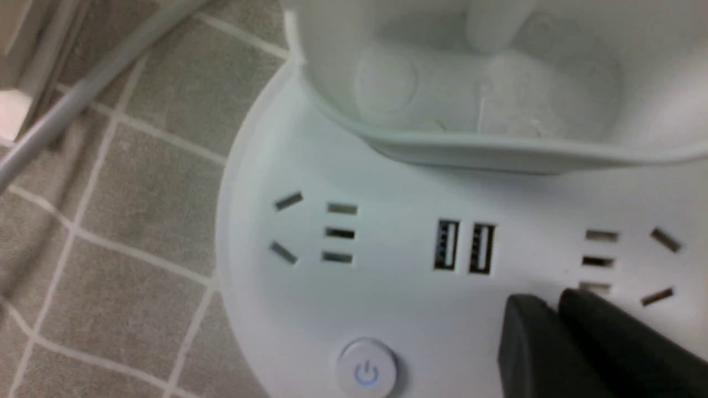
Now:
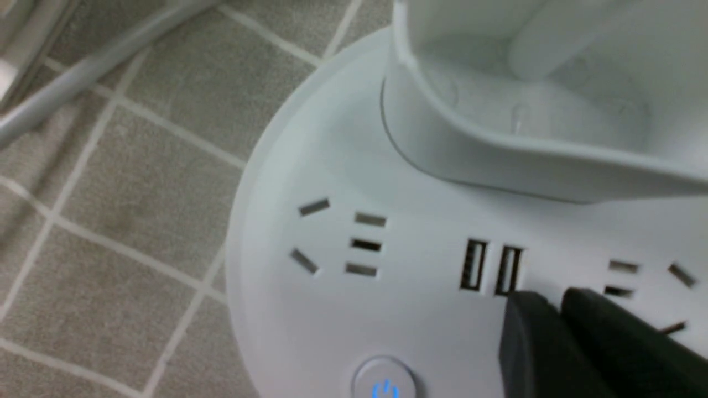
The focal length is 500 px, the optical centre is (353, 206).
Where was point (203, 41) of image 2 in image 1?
[189, 53]
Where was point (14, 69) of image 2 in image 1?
[29, 98]
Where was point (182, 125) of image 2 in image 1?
[178, 135]
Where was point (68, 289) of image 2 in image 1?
[94, 293]
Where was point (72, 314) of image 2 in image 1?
[100, 314]
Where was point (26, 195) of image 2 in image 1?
[52, 210]
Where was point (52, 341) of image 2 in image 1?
[85, 339]
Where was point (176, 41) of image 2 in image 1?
[165, 55]
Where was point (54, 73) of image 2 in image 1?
[62, 97]
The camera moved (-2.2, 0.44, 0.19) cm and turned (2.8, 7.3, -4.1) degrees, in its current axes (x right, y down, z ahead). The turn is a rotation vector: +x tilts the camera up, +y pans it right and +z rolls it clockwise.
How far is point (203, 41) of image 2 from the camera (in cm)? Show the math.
Match in image 1: (189, 53)
Lens distortion: small
Without the rotation = (189, 53) rotated by (-2.8, -7.3, 4.1) degrees = (129, 58)
Parallax in x = 129 - 203 = -74 px
Pixels from centre = 129 - 353 = -224 px
Depth = (focal length · move right - pixels from centre · move ahead) / parallax = (500 · (-2.2) - (-224) · 0.19) / (-74) = (-1100 - (-42.56)) / (-74) = -1057.44 / (-74) = 14.3 cm
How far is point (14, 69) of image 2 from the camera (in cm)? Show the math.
Match in image 1: (29, 98)
Lens distortion: small
Without the rotation = (29, 98) rotated by (-2.8, -7.3, 4.1) degrees = (-57, 87)
Parallax in x = -57 - 14 = -71 px
Pixels from centre = -57 - 353 = -410 px
Depth = (focal length · move right - pixels from centre · move ahead) / parallax = (500 · (-2.2) - (-410) · 0.19) / (-71) = (-1100 - (-77.9)) / (-71) = -1022.1 / (-71) = 14.4 cm
